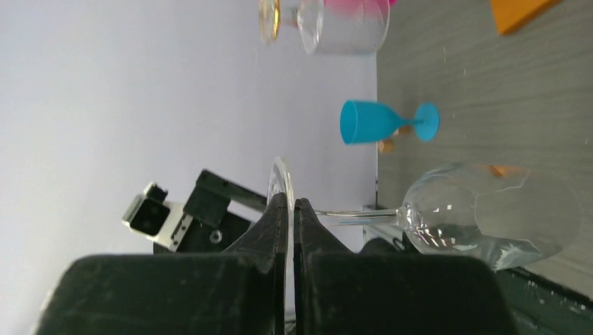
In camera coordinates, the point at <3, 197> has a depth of 66.2 centimeters.
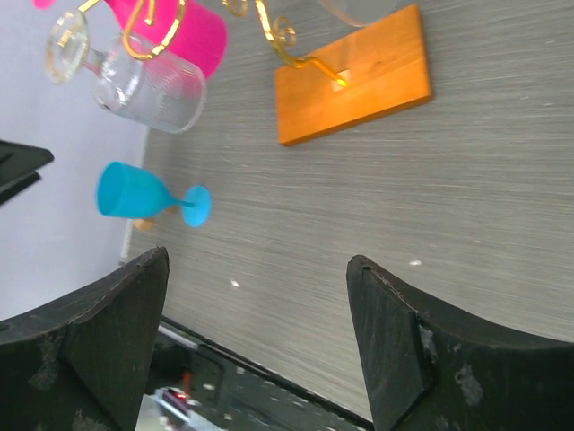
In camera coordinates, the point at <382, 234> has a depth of 47.5 centimeters.
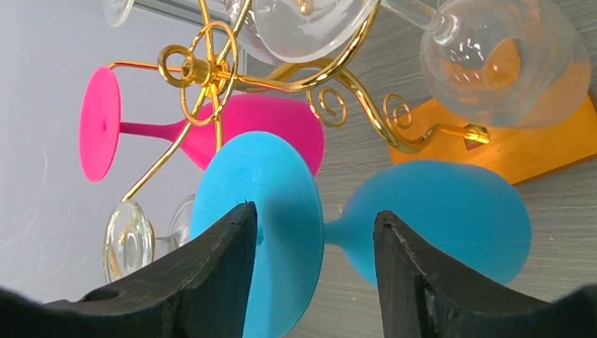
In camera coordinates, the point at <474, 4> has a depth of 19.1 centimeters.
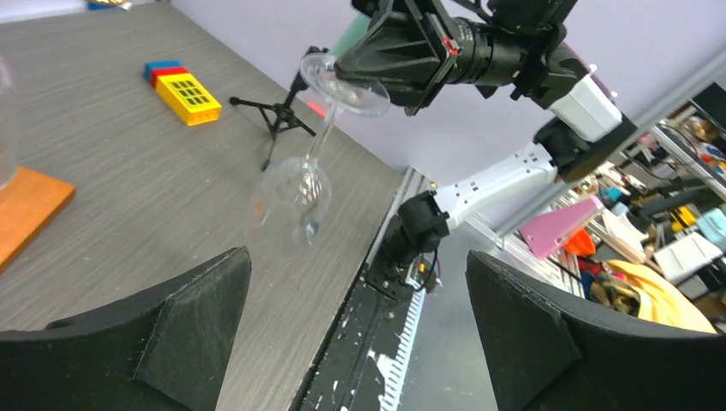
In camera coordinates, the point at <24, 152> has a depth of 47.8 centimeters.
